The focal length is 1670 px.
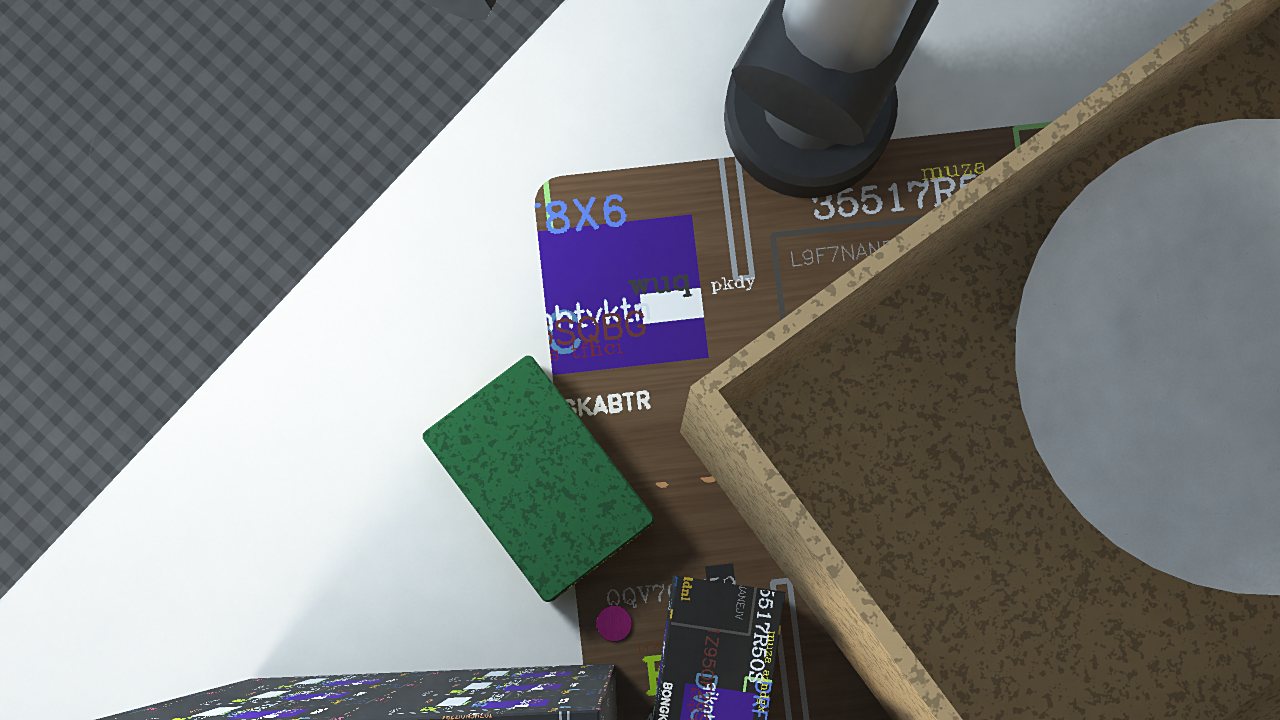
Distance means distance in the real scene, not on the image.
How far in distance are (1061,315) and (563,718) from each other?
369mm

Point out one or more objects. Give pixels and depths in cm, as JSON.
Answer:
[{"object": "coin", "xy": [614, 623], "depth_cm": 88.7}]

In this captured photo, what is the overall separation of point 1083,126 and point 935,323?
0.21 metres

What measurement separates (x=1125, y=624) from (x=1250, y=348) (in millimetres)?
166

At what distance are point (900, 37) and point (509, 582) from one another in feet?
1.15

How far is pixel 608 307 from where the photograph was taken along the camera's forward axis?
0.91m

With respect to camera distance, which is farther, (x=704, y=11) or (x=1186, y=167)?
(x=704, y=11)

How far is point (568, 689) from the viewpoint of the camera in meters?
0.69

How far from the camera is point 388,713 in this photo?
0.60 m

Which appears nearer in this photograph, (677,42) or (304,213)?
(677,42)

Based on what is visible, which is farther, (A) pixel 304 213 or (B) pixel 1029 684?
(A) pixel 304 213

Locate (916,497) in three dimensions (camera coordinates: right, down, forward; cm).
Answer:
(14.8, 7.4, 89.4)

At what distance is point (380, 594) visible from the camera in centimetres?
89.2

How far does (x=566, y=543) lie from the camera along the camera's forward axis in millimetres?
864

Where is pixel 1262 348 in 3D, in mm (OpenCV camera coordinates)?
(305, -6, 817)

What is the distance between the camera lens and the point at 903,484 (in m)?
0.90

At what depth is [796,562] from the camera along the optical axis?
0.78 metres

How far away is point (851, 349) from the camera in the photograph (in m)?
0.90
